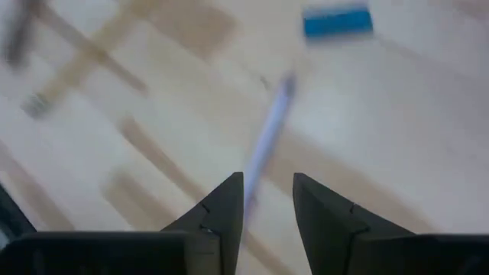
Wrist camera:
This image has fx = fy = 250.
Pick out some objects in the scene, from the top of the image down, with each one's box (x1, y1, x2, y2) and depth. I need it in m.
blue eraser: [303, 5, 373, 38], 0.189 m
white pen: [244, 74, 296, 222], 0.176 m

